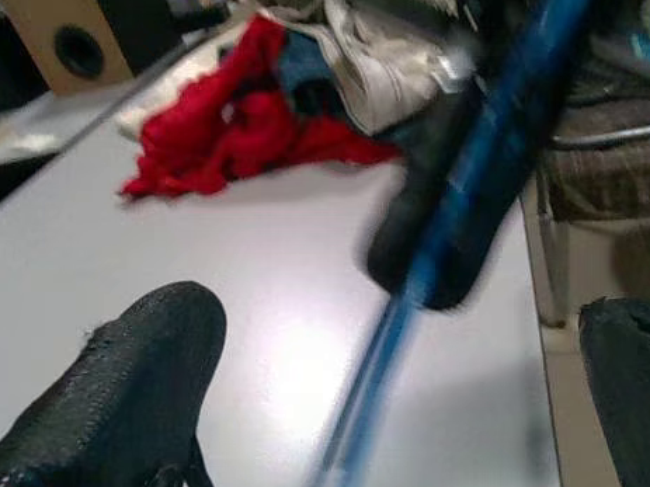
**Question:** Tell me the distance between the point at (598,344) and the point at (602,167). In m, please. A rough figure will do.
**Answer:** 0.90 meters

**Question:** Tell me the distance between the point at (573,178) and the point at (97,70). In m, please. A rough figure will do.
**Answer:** 0.88 meters

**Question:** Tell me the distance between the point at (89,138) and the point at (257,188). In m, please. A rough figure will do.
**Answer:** 0.41 meters

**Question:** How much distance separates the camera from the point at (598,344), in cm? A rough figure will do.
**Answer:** I'd estimate 9 centimeters.

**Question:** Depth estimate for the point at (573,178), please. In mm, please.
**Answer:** Estimated at 903 millimeters.

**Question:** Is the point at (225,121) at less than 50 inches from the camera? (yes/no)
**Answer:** Yes.

